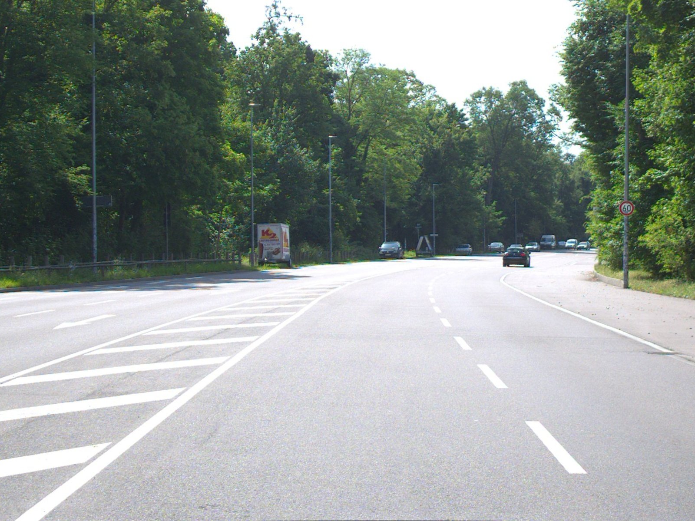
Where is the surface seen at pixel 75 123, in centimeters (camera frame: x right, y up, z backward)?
(-1118, 562, -6136)

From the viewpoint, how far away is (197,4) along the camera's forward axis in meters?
72.4

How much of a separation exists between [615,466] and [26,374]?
804 cm

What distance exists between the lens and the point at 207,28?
240ft

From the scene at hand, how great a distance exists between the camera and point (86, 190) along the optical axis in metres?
66.0

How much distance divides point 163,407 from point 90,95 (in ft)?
188

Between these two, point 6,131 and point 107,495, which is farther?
point 6,131

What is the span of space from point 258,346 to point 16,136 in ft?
139

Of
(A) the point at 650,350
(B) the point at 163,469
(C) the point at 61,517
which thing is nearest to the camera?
(C) the point at 61,517

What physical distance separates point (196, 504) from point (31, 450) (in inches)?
90.2

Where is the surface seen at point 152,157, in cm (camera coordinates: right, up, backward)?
(-893, 469, -6841)

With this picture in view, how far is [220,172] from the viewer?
243 ft

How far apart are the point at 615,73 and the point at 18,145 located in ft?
109

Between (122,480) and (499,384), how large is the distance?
757 cm

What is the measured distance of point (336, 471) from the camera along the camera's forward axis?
9951 mm

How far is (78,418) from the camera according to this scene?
41.4 ft

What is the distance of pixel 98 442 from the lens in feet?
36.2

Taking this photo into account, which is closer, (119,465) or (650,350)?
(119,465)

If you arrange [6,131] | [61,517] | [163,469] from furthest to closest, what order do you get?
[6,131] → [163,469] → [61,517]

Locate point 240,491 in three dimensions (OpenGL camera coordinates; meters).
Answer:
(-0.64, -1.39, -8.99)

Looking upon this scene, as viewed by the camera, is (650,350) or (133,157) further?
(133,157)

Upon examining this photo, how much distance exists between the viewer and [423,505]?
8.75m

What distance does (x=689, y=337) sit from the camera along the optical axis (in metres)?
25.3
